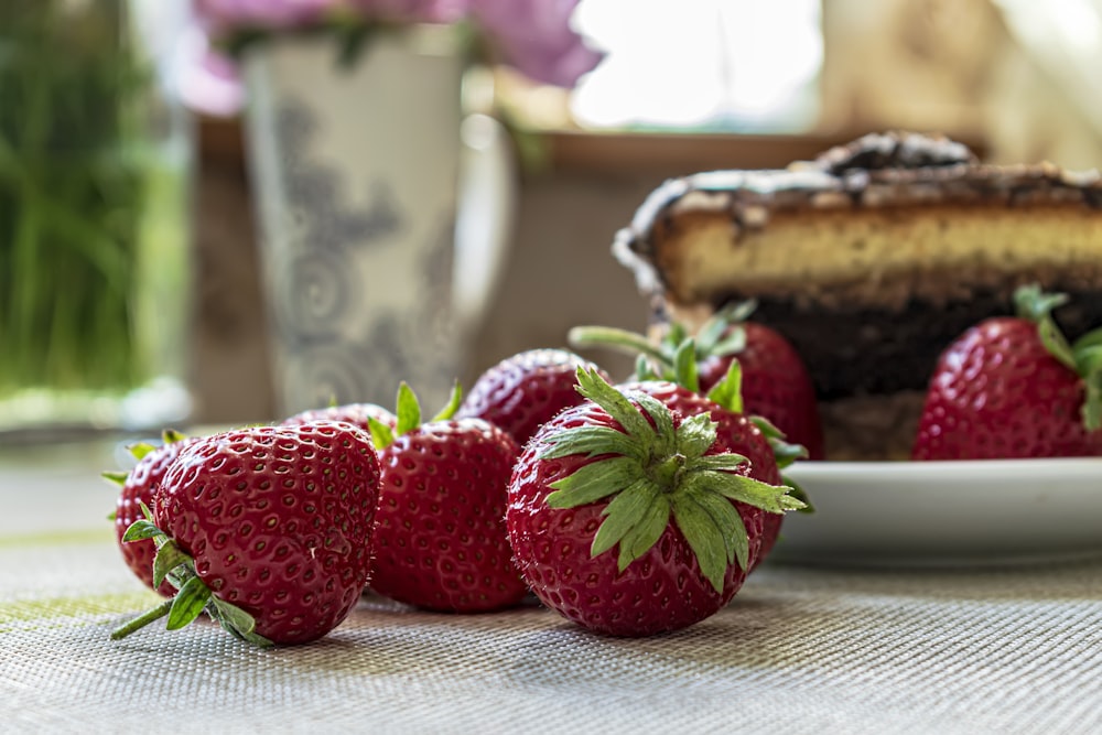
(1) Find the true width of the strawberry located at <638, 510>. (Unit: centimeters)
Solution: 3.2 cm.
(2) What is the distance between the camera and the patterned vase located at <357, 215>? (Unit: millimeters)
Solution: 527 mm.
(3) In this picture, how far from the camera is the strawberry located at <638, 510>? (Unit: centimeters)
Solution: 24.2 cm.
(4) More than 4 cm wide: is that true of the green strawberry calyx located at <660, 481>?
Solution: No.
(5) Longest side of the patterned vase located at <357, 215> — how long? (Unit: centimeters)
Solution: 10.2 cm.
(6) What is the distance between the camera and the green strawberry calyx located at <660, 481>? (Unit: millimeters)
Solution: 246 mm.
